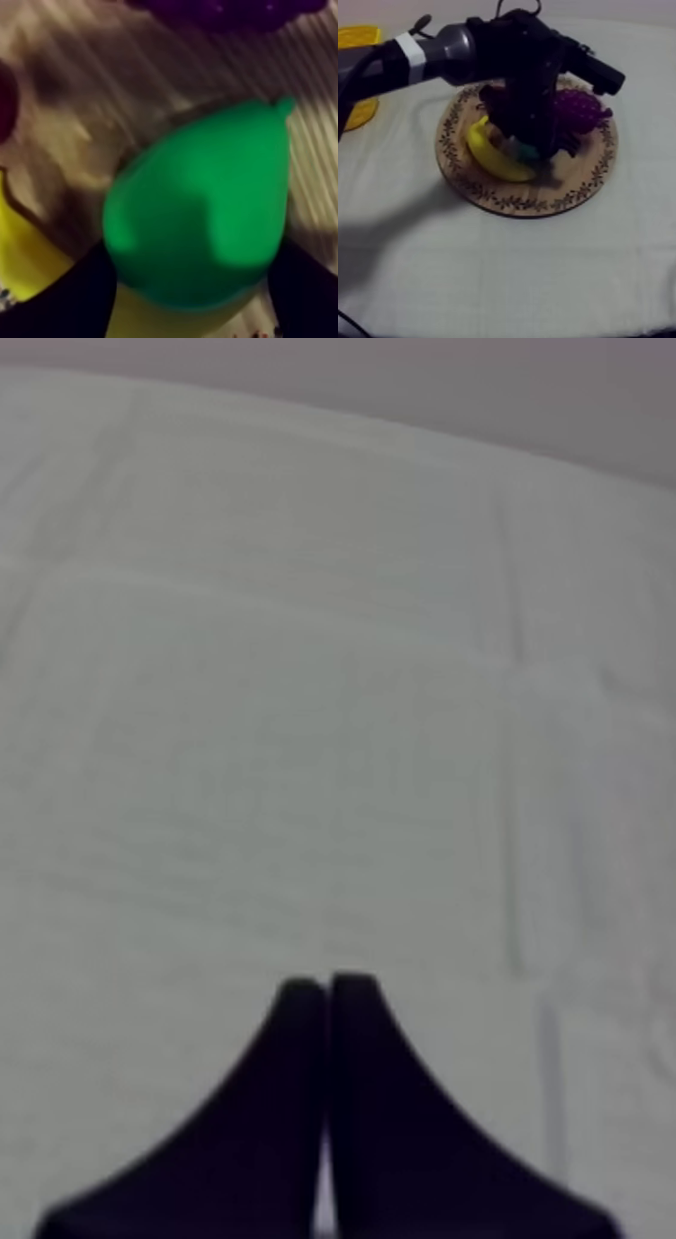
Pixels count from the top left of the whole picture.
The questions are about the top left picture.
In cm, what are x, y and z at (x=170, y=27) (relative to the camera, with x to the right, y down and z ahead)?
(0.0, -6.9, 15.9)

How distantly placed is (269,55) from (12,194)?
160 millimetres

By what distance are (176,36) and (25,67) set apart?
0.270ft

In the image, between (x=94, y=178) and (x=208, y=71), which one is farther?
(x=94, y=178)

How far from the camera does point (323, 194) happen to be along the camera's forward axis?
6.53 inches

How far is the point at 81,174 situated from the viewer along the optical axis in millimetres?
183

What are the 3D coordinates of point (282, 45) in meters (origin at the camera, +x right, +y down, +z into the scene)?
(0.054, -0.059, 0.152)

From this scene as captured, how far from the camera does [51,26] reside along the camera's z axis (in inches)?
6.46

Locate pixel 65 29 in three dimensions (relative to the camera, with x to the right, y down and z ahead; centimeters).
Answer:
(-5.4, -7.2, 16.4)

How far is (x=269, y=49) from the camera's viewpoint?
0.506 ft

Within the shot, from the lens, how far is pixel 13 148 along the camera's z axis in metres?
0.183

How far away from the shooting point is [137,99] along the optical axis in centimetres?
16.9

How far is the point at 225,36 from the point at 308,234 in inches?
4.35

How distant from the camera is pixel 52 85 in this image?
172 millimetres

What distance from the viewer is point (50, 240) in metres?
0.194

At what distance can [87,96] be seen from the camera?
0.172m

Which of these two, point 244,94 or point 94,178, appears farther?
point 94,178

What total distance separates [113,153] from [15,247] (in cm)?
7.3

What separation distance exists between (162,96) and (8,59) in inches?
3.50

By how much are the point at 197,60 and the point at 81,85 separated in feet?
0.196

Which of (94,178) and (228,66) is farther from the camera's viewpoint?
(94,178)
